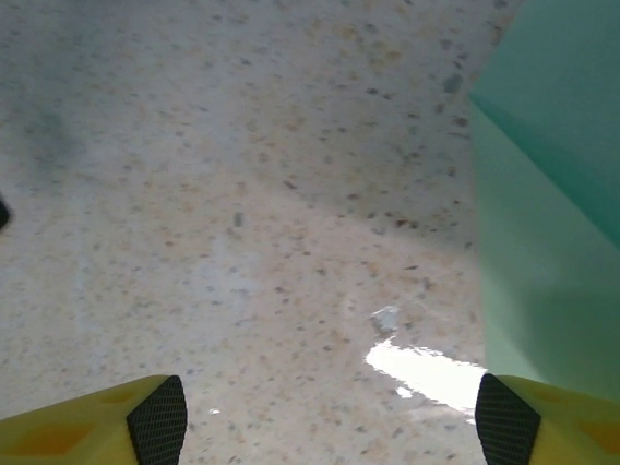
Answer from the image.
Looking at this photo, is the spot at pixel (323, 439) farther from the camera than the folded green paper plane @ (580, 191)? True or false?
True
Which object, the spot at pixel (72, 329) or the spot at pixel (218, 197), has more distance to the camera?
spot at pixel (72, 329)
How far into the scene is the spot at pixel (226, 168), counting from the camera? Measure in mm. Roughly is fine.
156
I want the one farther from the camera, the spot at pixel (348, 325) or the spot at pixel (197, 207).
spot at pixel (197, 207)
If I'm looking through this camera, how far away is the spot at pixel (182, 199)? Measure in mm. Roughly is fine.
171
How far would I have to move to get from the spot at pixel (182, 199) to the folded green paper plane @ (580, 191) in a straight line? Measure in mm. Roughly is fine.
136
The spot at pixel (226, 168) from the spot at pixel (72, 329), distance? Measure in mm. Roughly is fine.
152
